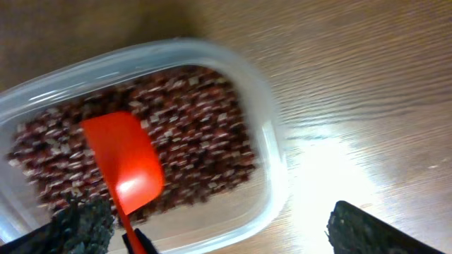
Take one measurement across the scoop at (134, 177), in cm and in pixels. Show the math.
Physical span ≈ 2.9 cm
Edge pixels: (109, 189), (160, 167)
Span in the image = sqrt((160 - 109)^2 + (189 - 167)^2) = 56 px
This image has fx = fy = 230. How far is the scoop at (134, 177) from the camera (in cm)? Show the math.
Distance from the camera = focal length * physical span / span in the image = 230 * 2.9 / 56 = 11.9 cm
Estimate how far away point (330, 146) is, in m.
0.201
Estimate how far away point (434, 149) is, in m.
0.209
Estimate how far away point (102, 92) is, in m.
0.126
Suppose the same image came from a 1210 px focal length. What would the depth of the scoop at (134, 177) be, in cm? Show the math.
Distance from the camera = focal length * physical span / span in the image = 1210 * 2.9 / 56 = 62.7 cm
